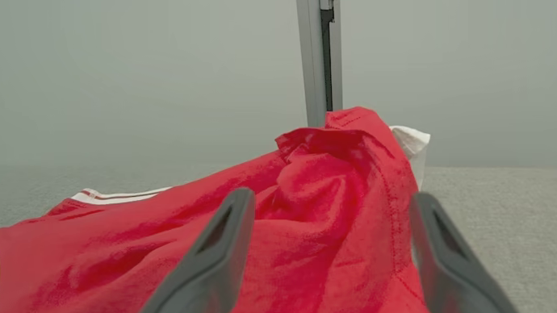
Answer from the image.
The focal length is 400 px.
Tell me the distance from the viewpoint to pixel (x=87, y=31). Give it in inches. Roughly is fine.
Approx. 29 in
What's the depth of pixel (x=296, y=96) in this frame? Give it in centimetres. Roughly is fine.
Approx. 69 cm
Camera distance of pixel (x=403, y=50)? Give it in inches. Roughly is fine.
Approx. 24 in
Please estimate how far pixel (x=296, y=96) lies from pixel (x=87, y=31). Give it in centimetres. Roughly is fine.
Approx. 37 cm
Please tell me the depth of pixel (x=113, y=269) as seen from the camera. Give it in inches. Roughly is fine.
Approx. 11 in
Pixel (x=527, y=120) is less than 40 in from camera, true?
Yes
